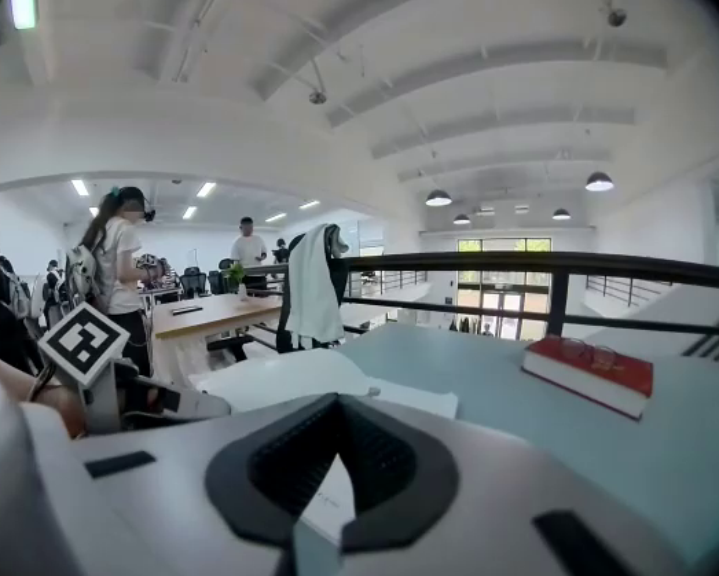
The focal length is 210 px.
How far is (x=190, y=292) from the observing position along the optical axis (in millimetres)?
3385

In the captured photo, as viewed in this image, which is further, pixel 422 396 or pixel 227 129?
pixel 227 129

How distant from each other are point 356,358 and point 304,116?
4058 millimetres

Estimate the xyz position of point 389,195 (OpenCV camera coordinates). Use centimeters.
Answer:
(81.0, -242.6, 524.8)

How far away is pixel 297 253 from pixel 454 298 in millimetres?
6438

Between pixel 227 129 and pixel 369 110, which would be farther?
pixel 369 110

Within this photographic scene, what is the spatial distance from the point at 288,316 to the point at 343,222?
5.037 metres

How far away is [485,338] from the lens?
22.70 inches

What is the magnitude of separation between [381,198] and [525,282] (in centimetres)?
473.9

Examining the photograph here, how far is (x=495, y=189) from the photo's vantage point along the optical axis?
204.30 inches

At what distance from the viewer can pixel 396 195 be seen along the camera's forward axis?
5529 mm

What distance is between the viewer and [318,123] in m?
3.163

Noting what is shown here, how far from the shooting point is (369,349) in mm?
553

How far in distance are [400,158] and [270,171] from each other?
130.88 inches

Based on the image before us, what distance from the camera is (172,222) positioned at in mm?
4216

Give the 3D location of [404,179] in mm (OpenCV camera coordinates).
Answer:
(1283, -3023, 5426)

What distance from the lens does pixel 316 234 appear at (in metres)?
0.870

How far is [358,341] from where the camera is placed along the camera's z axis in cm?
61.9

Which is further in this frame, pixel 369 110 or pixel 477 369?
pixel 369 110

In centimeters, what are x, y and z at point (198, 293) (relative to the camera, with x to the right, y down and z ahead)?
(-322.0, 8.6, 350.6)

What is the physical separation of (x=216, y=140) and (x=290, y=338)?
2849mm

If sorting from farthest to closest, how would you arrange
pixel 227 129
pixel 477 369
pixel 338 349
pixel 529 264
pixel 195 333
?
pixel 227 129, pixel 195 333, pixel 529 264, pixel 338 349, pixel 477 369

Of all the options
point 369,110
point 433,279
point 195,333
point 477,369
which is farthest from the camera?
point 433,279
